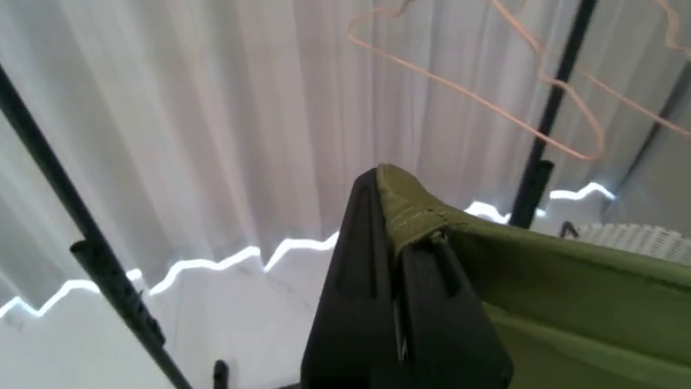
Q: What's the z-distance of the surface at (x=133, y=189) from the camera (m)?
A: Close to 1.19 m.
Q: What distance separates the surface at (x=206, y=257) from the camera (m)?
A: 1.46 m or so.
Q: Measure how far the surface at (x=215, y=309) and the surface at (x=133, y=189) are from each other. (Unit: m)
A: roughly 0.49 m
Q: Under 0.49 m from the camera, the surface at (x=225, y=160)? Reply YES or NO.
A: NO.
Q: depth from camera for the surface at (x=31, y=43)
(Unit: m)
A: Roughly 0.88 m.
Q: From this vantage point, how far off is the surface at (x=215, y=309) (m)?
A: About 1.33 m from the camera.
